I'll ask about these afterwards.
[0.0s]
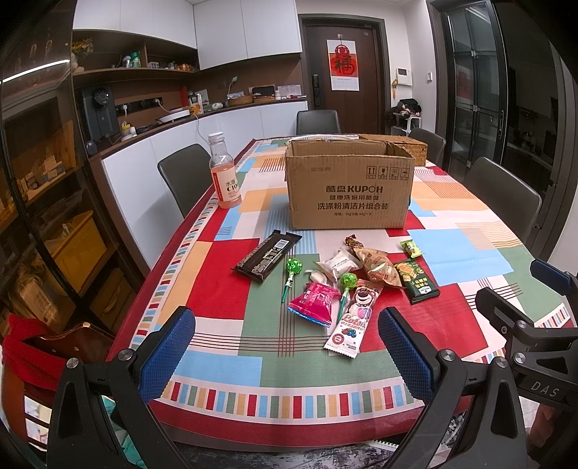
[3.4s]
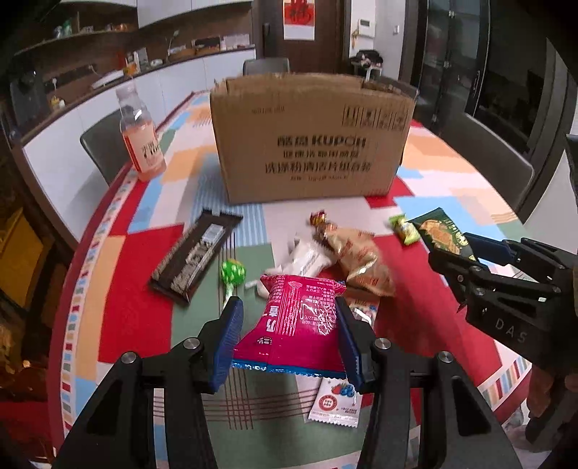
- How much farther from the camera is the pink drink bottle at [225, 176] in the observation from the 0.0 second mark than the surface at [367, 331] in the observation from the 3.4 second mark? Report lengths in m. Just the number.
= 0.422
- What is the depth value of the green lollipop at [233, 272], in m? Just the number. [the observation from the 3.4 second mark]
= 0.202
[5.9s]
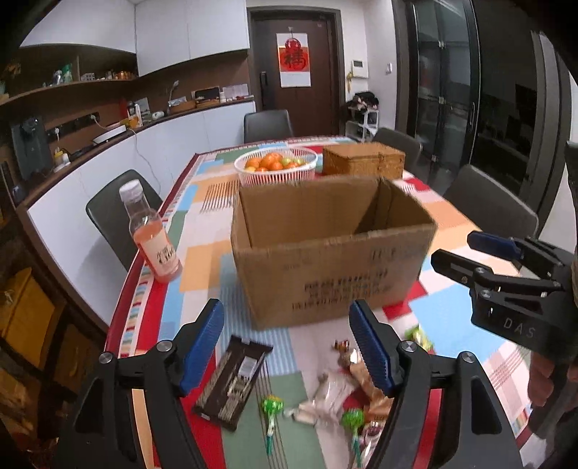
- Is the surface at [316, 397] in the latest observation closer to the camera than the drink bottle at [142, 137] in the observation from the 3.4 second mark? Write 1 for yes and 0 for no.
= 1
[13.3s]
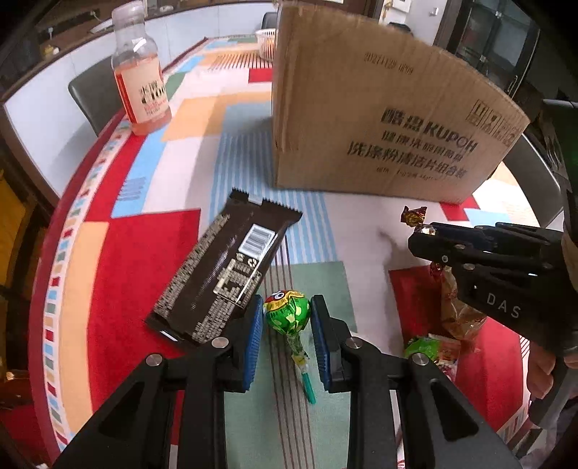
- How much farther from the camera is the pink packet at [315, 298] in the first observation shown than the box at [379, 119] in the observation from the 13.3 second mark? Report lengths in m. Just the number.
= 0.145
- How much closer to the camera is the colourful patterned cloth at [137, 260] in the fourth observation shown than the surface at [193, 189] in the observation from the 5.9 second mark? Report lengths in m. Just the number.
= 0.547
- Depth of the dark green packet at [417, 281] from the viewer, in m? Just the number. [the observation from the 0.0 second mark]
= 0.287
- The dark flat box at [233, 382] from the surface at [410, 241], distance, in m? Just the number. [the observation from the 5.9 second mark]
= 0.262
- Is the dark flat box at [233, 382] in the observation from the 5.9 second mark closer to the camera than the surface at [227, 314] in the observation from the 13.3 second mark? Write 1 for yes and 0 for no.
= 0
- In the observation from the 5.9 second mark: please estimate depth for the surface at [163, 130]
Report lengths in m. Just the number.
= 1.586
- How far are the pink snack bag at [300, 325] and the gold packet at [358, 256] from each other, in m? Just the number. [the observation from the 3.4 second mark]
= 0.113
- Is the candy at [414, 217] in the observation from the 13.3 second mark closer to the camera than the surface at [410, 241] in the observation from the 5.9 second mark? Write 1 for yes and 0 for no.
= 1
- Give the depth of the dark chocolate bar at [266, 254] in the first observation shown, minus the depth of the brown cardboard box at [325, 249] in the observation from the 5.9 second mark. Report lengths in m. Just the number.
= 0.162
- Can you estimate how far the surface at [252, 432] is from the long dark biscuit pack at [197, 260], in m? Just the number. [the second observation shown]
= 0.173
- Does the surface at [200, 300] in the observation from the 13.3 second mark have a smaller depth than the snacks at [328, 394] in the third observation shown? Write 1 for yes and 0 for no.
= 1
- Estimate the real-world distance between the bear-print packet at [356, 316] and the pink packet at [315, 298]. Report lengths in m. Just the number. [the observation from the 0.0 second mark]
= 0.058
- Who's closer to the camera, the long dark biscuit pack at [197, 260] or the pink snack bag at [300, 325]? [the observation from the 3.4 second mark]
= pink snack bag
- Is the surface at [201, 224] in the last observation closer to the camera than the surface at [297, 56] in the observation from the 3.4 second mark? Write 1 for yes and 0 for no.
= 1
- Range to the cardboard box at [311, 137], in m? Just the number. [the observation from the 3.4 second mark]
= 0.221
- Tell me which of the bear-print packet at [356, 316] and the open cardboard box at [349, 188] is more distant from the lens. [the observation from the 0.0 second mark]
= open cardboard box
